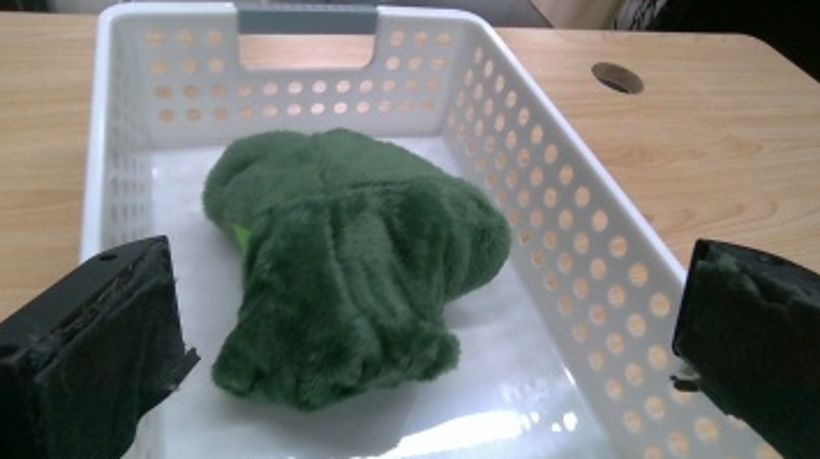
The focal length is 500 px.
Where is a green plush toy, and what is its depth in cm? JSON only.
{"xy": [347, 257], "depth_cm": 18.7}
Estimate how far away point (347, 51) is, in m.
0.409
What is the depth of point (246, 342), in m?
0.187
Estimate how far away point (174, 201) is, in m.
0.277
